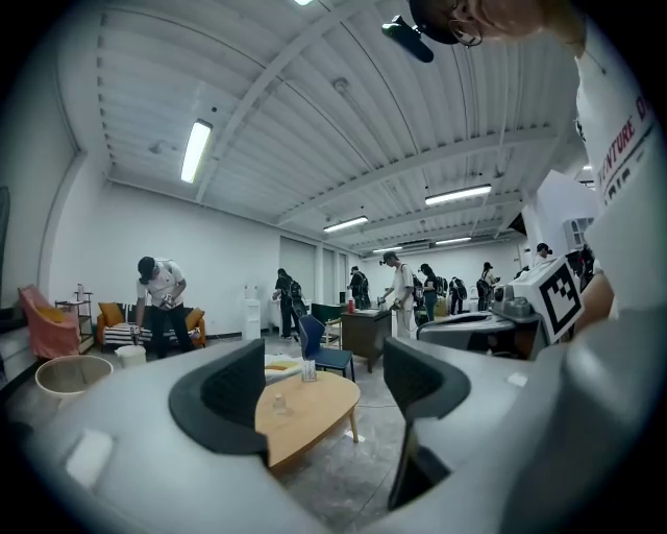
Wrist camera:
The spot at pixel (215,340) — depth in metres? Roughly is fine. Format: JSON
=> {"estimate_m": 2.5}
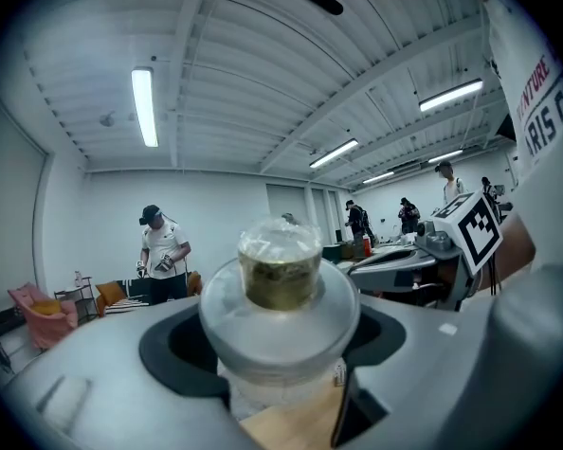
The spot at pixel (360,194) — depth in metres? Roughly is fine. Format: JSON
=> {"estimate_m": 5.7}
